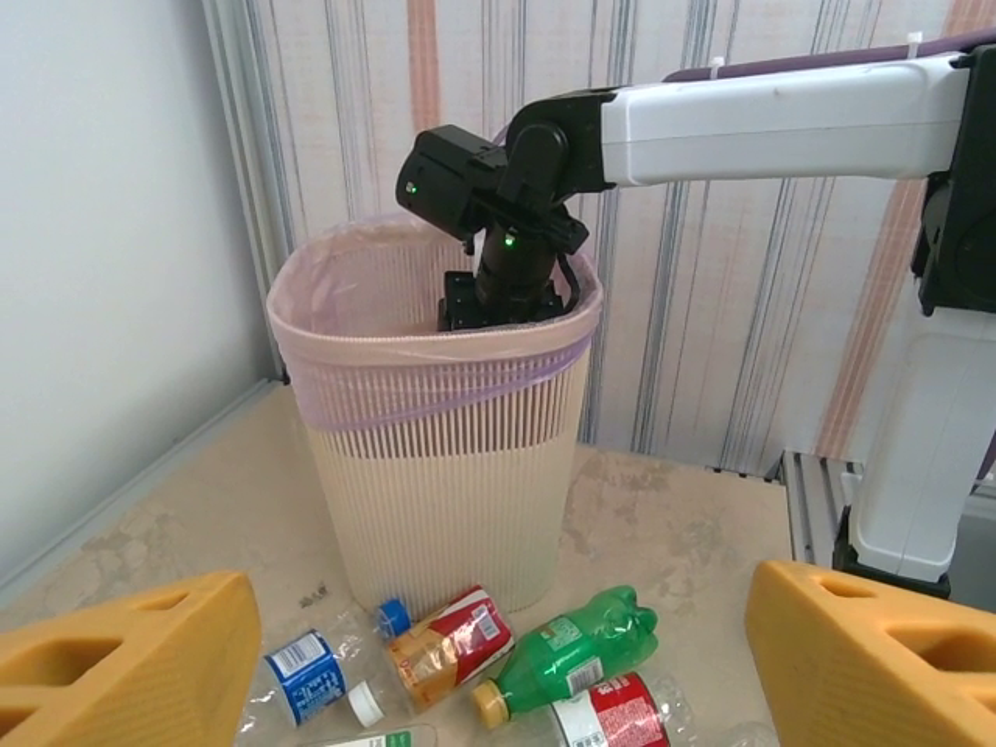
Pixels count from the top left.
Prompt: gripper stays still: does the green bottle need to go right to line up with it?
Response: no

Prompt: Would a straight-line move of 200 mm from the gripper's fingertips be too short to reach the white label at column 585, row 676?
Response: yes

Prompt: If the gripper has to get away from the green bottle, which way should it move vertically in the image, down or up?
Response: up

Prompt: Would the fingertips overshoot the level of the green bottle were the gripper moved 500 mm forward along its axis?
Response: yes

